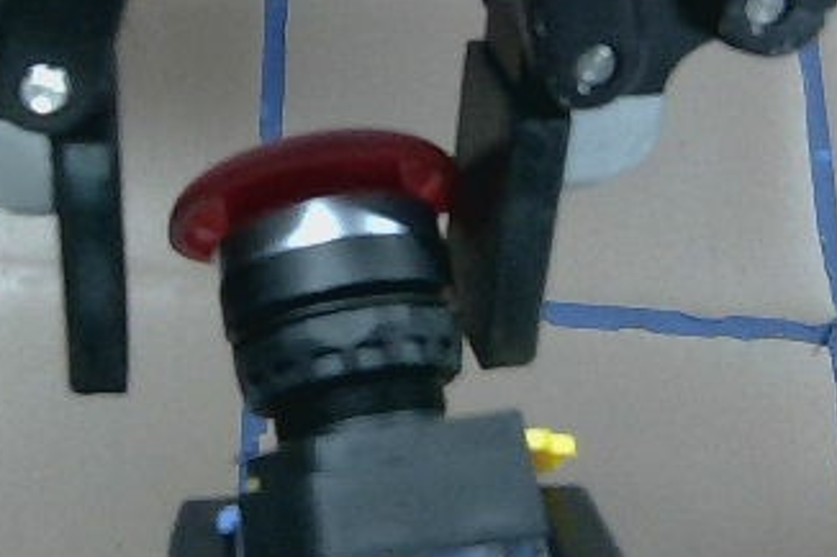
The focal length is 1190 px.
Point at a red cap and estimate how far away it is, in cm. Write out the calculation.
Pixel: (265, 180)
Edge pixels: (173, 214), (447, 158)
Span in pixels = √((447 − 173)² + (214 − 158)²) = 280 px
Physical span ≈ 3.7 cm
Depth = focal length × physical span ÷ span in pixels = 1190 × 3.7 ÷ 280 = 15.7 cm
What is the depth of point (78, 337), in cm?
14.0
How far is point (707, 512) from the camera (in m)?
0.464
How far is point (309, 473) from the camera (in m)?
0.132
